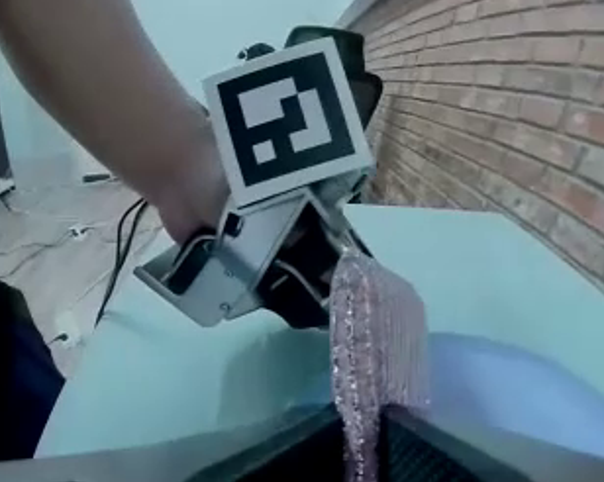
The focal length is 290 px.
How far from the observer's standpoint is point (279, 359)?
21.9 cm

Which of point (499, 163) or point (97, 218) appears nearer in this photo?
point (499, 163)

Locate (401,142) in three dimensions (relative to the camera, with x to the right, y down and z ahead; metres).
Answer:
(0.368, -0.387, 1.075)

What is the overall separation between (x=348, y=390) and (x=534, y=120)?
0.59 m

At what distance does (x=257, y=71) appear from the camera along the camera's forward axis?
128 mm

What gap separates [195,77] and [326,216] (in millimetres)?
2919

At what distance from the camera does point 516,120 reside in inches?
18.51

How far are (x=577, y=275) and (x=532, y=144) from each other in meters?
0.26

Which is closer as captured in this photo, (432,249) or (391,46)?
(432,249)

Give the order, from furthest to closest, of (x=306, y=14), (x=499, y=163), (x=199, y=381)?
(x=306, y=14)
(x=499, y=163)
(x=199, y=381)

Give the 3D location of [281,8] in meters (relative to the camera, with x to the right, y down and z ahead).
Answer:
(-0.256, -2.012, 2.293)

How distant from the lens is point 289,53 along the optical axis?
126mm

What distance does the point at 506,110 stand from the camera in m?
0.50

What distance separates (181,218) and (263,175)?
3.13 inches

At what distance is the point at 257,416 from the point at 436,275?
243 mm

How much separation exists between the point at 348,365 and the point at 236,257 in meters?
0.07

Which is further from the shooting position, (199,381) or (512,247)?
(512,247)

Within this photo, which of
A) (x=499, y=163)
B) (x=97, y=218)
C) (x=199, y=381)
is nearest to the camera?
(x=199, y=381)

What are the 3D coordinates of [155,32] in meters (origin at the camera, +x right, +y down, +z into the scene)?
(-1.326, -1.796, 2.283)

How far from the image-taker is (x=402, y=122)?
3.466 ft

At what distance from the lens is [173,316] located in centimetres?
25.8

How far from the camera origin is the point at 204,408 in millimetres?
182

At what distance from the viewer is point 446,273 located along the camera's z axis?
318 mm
